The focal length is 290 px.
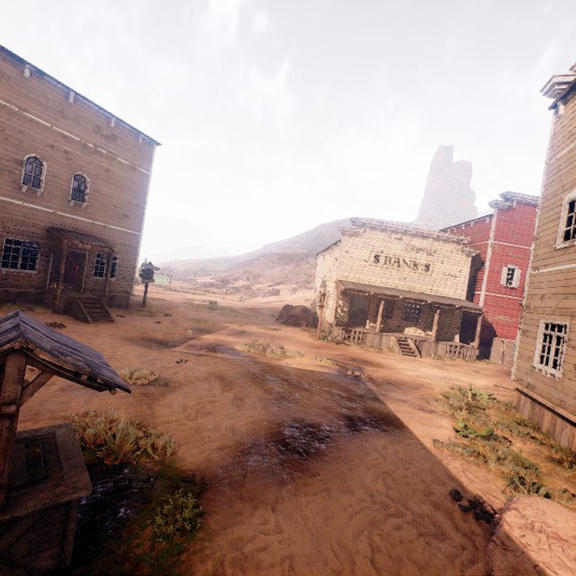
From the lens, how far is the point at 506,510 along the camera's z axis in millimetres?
4422

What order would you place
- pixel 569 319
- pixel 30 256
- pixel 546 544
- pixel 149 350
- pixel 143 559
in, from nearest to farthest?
pixel 143 559, pixel 546 544, pixel 569 319, pixel 149 350, pixel 30 256

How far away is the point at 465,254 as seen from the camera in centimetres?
2188

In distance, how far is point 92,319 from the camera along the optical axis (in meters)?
13.5

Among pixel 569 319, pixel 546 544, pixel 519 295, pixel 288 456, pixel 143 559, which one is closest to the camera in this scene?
pixel 143 559

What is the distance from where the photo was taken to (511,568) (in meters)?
3.63

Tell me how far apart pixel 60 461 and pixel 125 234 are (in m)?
17.5

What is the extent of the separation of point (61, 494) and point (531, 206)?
30.0m

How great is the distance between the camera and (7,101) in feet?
41.1

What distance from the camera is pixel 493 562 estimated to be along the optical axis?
373 cm

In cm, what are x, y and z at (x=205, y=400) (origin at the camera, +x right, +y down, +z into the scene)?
(-206, 282, 719)

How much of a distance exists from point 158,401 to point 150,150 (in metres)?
17.8

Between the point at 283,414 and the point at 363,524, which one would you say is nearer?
the point at 363,524

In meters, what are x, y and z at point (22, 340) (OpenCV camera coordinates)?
(-2.23, 0.44, 2.41)

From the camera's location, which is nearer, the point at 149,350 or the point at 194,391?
the point at 194,391

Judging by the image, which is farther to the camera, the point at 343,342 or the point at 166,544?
the point at 343,342

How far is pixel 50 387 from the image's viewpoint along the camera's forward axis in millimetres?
6445

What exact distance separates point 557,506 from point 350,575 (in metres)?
3.55

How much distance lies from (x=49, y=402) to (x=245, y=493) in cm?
451

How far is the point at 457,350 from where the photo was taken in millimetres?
20047

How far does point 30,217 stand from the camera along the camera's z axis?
13758 millimetres

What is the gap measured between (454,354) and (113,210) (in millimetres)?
24032

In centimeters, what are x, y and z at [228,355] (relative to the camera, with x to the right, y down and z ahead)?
(-238, 270, 1143)
